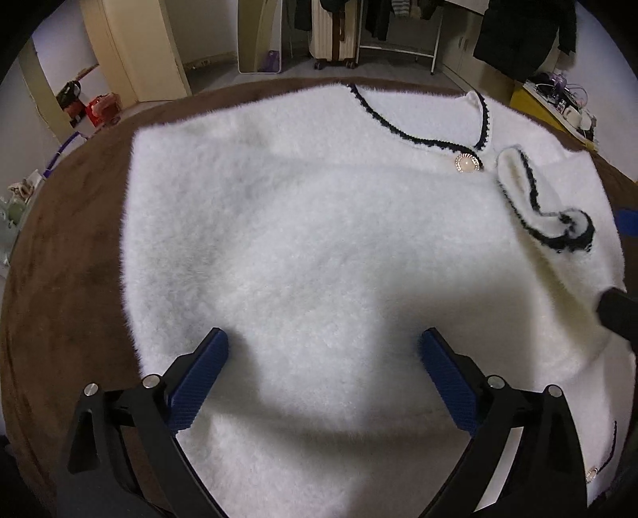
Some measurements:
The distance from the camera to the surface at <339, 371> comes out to 11 centimetres.
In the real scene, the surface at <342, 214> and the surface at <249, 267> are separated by 6 centimetres, point to point.
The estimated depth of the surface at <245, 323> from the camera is 12 centimetres.
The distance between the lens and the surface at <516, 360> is 10 centimetres.
